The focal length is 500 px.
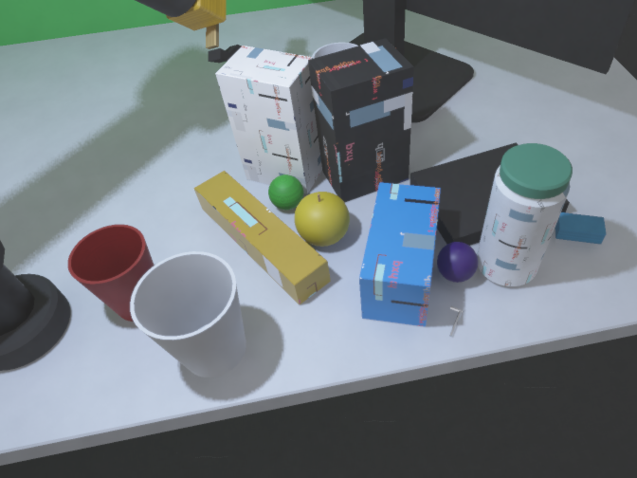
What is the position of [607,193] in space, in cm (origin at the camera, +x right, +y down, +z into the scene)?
(35.3, -5.6, 58.5)

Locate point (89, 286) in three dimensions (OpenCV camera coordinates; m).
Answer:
(-0.209, 0.044, 0.477)

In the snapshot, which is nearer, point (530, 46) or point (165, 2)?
point (165, 2)

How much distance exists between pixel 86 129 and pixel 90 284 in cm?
38.5

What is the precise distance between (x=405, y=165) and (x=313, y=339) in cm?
24.7

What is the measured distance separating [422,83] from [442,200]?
257 mm

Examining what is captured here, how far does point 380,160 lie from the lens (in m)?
0.590

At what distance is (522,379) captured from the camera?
3.684 feet

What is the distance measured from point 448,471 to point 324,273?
2.345 ft

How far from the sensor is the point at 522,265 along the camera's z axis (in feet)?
1.578

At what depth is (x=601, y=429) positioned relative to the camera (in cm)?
103.4

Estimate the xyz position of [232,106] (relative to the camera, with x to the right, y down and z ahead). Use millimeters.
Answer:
(-96, -149, 573)

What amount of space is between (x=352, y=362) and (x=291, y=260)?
0.122 metres

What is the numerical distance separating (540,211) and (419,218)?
0.118m

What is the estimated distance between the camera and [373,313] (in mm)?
500

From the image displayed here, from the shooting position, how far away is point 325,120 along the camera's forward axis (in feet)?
1.819

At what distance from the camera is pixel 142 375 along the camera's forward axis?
1.643ft

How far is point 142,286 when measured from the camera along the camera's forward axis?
447 mm

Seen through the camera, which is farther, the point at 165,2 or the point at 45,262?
the point at 45,262

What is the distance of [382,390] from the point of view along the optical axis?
3.765 ft
